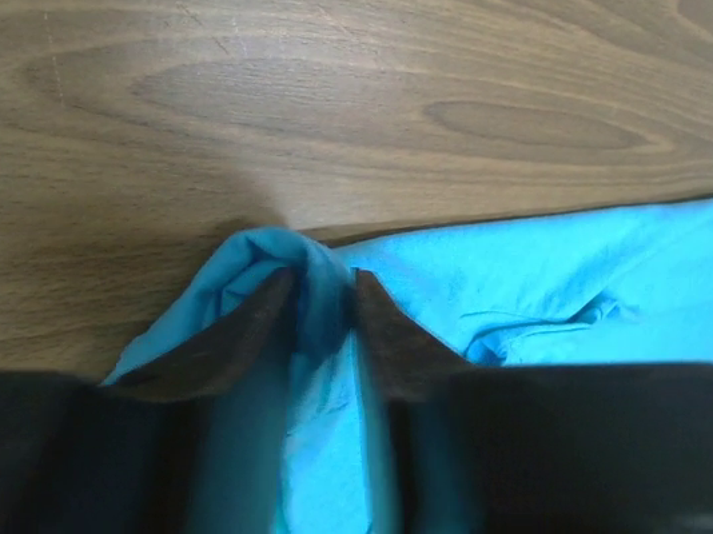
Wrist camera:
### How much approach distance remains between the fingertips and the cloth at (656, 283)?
Approximately 87 mm.

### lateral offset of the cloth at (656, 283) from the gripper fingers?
Should be 196 mm to the right.

